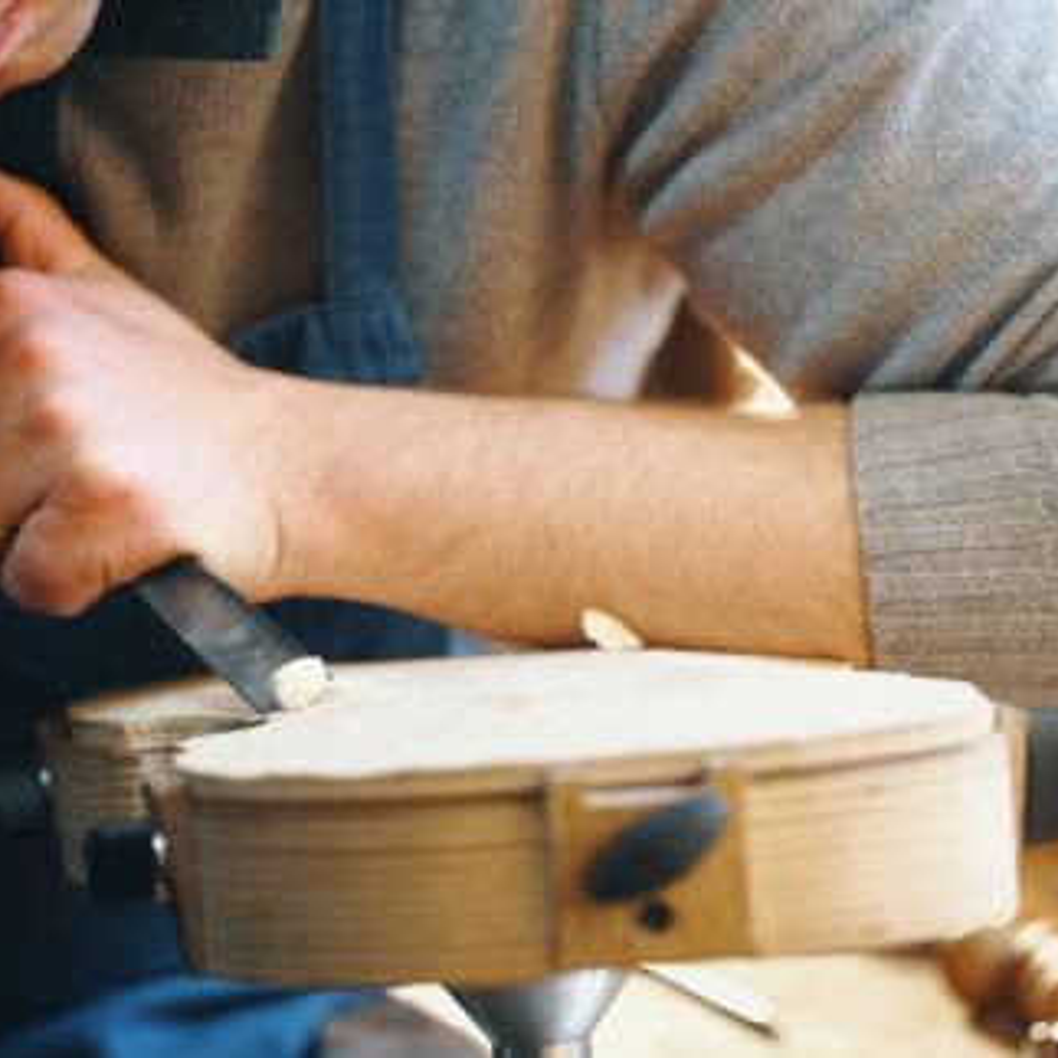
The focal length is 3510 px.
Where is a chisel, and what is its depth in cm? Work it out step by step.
Location: (234, 637)
Endpoints: (149, 574), (319, 699)
Apparent size = √((319 − 149)² + (699 − 574)²) = 211 px
Actual size ≈ 5.0 cm
Depth = focal length × actual size / apparent size = 3510 × 5.0 / 211 = 83.2 cm
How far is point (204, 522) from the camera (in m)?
0.866
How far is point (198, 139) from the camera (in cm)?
102.2
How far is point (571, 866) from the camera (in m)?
0.677
